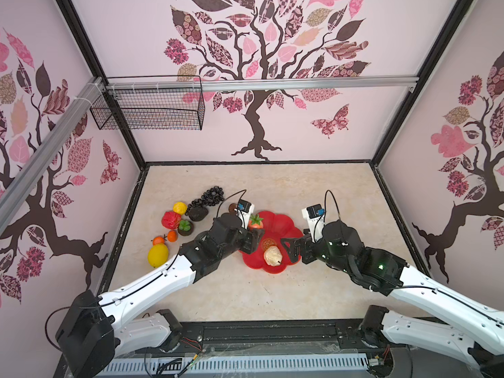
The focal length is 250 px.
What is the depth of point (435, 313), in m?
0.47
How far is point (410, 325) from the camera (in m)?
0.59
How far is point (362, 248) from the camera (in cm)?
54.2
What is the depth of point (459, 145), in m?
0.79
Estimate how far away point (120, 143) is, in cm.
110.1
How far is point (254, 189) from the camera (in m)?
1.13
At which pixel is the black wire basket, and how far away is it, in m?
(117, 109), 1.002 m
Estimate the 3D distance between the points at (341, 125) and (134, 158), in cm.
99.9
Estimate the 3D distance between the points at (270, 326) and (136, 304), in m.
0.49
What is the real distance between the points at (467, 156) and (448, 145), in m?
0.08
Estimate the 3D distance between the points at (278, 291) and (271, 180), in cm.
50.5
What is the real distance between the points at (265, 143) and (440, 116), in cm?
68.2
